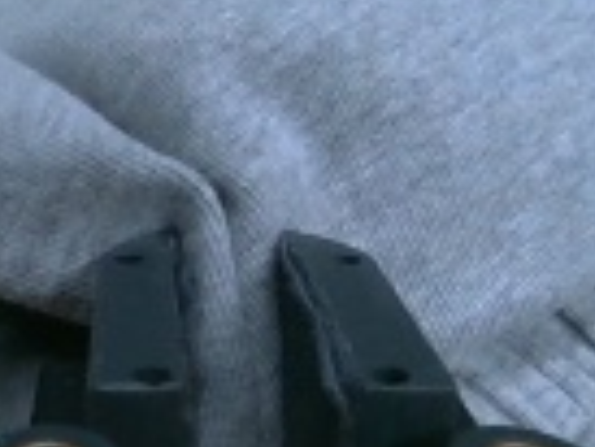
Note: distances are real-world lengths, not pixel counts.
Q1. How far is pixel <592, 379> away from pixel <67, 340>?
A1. 82 mm

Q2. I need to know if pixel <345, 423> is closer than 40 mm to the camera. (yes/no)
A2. no

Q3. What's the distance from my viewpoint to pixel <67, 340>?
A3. 108 mm

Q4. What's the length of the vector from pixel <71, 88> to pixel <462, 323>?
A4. 59 mm

